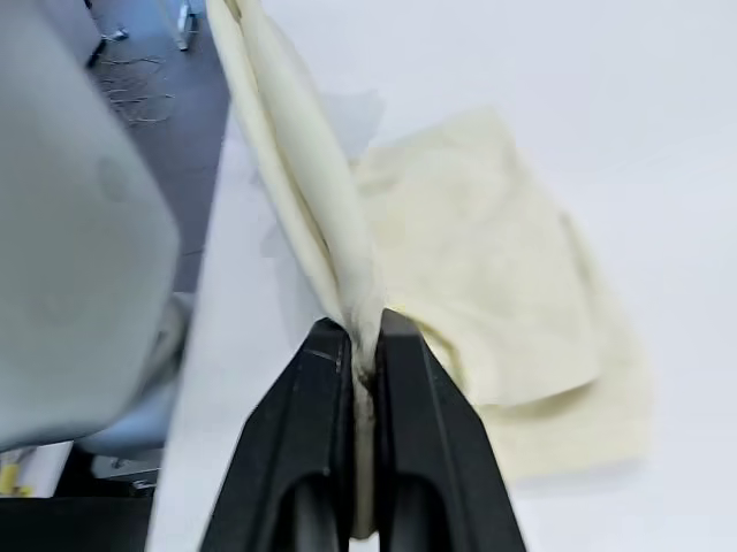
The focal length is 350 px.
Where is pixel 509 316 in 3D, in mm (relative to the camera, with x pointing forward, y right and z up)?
(169, 68, -11)

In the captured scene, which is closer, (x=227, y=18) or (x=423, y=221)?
(x=227, y=18)

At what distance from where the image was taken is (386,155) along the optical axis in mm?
256

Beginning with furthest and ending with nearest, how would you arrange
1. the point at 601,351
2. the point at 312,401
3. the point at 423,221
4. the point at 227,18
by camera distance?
the point at 423,221
the point at 601,351
the point at 227,18
the point at 312,401

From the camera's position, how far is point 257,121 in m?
0.095

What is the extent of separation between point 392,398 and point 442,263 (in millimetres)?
143

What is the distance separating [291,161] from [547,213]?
171mm

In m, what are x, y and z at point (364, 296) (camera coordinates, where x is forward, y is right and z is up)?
(0.079, -0.001, 0.000)

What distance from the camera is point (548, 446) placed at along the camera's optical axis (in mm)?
147

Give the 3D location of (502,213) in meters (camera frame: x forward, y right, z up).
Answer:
(0.210, 0.081, 0.049)

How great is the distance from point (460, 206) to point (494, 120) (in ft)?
0.312

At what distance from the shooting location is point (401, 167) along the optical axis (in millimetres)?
247

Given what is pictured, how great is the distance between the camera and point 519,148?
0.247 metres

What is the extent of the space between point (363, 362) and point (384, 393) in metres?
0.011

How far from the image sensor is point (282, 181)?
9.2 cm

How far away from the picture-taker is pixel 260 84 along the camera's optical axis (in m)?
0.097

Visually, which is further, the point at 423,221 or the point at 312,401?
the point at 423,221

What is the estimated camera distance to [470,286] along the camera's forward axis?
183mm

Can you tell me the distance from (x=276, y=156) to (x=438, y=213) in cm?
14.5

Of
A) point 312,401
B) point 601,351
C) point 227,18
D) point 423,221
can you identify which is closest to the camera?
point 312,401

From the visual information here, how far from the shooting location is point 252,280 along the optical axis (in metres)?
0.231

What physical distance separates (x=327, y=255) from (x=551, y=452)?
129mm

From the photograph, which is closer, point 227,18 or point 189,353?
point 227,18
